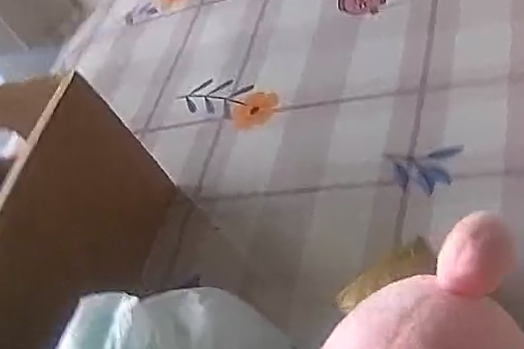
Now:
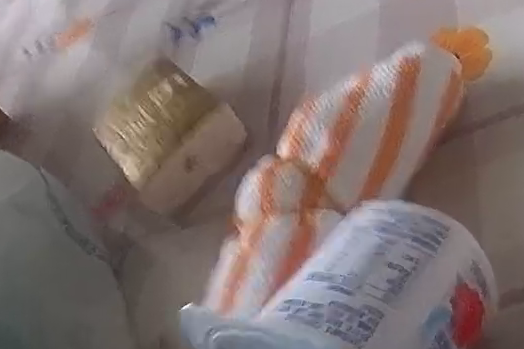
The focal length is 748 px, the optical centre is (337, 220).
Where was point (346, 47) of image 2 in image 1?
out of view
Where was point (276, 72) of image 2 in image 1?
out of view
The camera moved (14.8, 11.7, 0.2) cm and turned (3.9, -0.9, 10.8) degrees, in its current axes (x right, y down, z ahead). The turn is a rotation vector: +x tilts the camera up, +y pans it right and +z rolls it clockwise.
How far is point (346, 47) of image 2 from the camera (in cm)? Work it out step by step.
In image 1: out of view, so can't triangulate
Estimated depth ≈ 36.1 cm
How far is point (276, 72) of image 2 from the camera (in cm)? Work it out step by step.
In image 1: out of view, so can't triangulate
Estimated depth ≈ 37.8 cm
